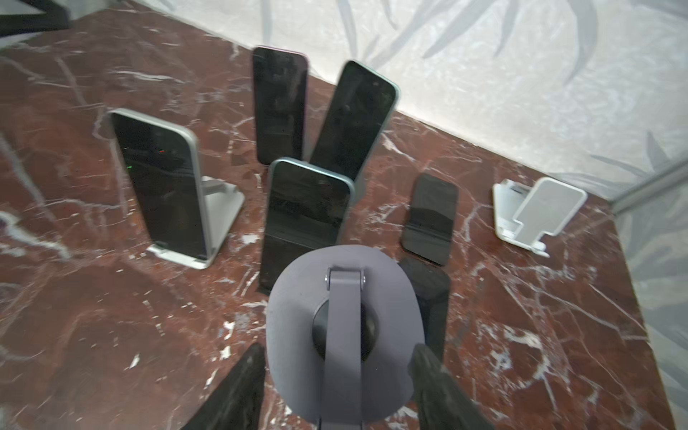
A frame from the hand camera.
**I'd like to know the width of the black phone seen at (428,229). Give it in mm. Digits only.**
71

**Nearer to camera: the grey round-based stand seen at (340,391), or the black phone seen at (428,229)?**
grey round-based stand

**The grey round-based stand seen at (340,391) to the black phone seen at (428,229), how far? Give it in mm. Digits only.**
317

